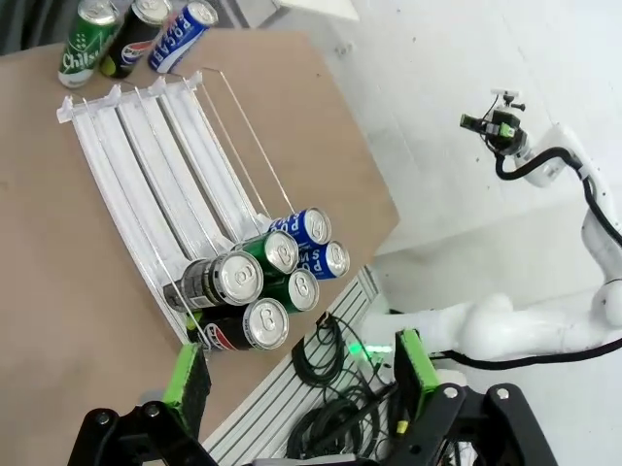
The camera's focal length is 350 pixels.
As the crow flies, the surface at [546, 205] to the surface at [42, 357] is 1955 mm.
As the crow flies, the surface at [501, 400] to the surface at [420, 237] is 1988 mm.
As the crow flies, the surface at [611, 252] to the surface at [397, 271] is 1623 mm.
